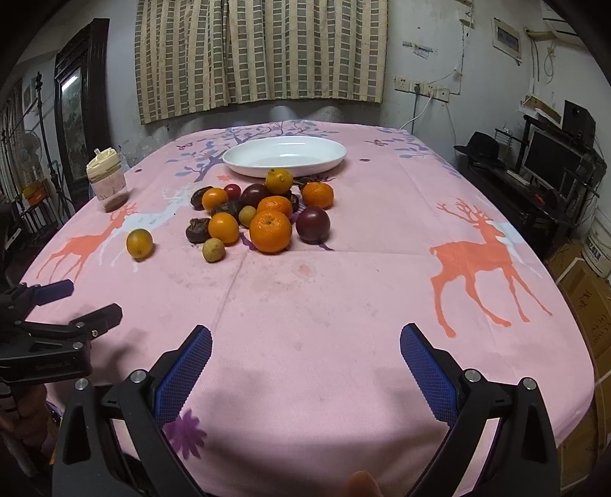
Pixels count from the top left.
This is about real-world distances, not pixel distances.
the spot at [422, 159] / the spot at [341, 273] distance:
0.43 m.
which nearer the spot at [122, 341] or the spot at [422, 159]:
The spot at [122, 341].
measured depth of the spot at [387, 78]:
0.93 m.
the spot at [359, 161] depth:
0.47 m.
